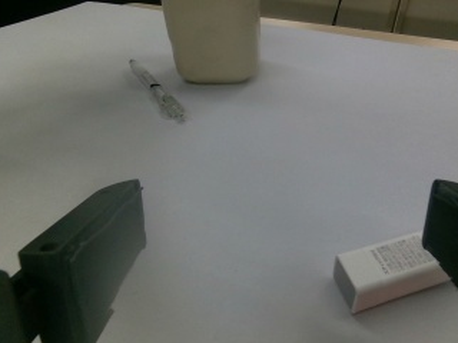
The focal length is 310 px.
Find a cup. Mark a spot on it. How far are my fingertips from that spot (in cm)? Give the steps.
Where the fingertips would meet: pixel (280, 189), depth ≈ 11.2 cm
Cup: pixel (213, 43), depth ≈ 27.6 cm
Ahead = object depth - fingertip depth = 27.6 - 11.2 = 16.4 cm
Right of the fingertips ≈ -4.6 cm
Down from the fingertips ≈ -12.0 cm
Straight-line distance = √(ahead² + right² + down²) = √(16.4² + (-4.6)² + (-12.0)²) = 20.8 cm
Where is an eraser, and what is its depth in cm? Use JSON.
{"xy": [388, 269], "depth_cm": 12.8}
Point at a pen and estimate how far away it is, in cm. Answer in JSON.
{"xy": [156, 89], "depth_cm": 29.1}
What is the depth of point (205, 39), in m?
0.276
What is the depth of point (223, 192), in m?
0.194
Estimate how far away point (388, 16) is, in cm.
134.0
